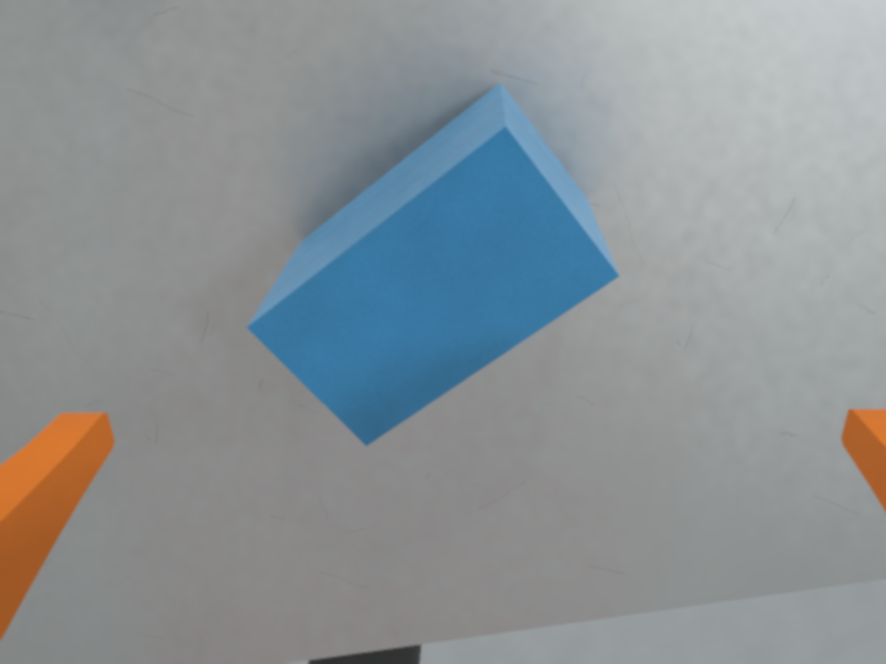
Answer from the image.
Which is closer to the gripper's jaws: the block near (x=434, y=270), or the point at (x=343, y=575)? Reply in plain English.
Closer one's the block near (x=434, y=270).
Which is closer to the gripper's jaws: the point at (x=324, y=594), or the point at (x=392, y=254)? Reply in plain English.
Closer one's the point at (x=392, y=254).
